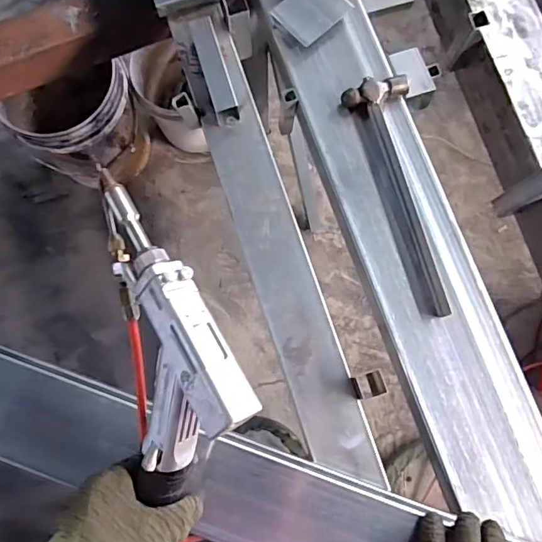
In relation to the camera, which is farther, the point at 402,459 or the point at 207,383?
the point at 402,459

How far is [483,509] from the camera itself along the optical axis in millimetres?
612

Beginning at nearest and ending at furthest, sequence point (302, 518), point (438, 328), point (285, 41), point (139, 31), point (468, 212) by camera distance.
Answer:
point (302, 518)
point (438, 328)
point (285, 41)
point (139, 31)
point (468, 212)

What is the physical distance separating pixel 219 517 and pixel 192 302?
0.276m

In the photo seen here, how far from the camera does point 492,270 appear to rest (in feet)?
4.482

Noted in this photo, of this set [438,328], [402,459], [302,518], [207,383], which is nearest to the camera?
[207,383]

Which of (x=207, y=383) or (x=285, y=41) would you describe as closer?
(x=207, y=383)

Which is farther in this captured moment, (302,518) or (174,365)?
(302,518)

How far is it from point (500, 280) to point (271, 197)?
948 mm

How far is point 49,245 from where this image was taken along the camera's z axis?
56.60 inches

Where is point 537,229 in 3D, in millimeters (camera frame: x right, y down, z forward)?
(378, -59, 699)

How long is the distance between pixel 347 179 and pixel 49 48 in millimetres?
537

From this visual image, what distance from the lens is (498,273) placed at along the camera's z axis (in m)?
1.359

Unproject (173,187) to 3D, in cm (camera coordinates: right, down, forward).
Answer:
(-27.9, -23.8, 142.5)

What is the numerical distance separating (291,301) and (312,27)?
39.7cm

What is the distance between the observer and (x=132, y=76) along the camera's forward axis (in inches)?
49.17

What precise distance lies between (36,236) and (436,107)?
121.3 cm

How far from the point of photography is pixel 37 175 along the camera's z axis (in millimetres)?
1444

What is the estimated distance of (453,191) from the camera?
1396 millimetres

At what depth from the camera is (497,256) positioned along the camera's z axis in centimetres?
136.4

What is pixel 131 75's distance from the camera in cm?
124.6

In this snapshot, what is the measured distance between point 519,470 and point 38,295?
1258 mm

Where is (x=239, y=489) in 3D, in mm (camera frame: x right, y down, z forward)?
(-34, 234, 530)
